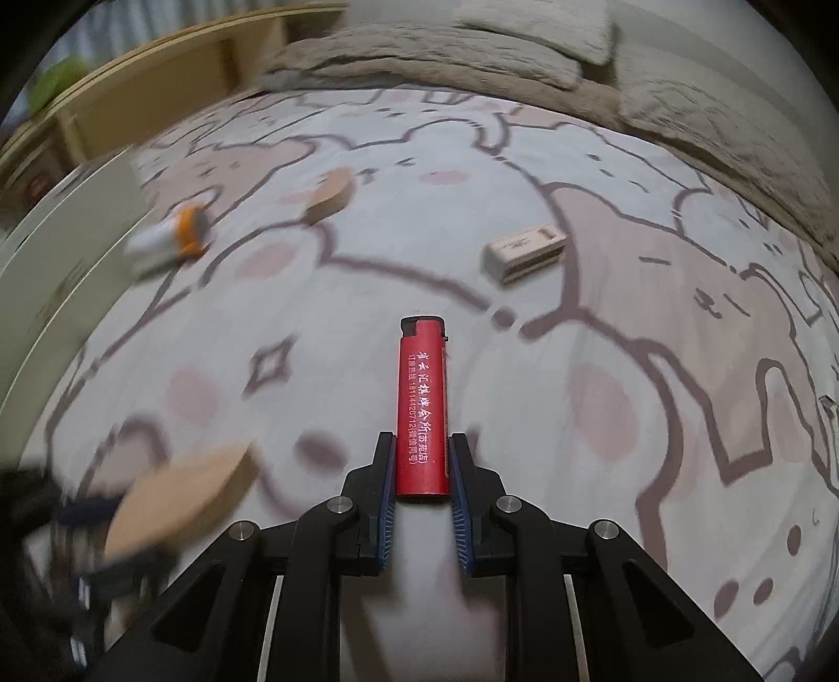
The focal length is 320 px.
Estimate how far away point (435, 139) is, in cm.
31.4
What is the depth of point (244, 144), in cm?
38.1
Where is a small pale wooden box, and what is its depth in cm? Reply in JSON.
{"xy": [511, 256], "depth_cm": 16.4}
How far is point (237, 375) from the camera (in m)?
0.144
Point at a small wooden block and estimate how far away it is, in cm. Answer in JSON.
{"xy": [173, 505], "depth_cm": 9.1}
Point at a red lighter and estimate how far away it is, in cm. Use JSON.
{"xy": [420, 413], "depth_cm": 12.1}
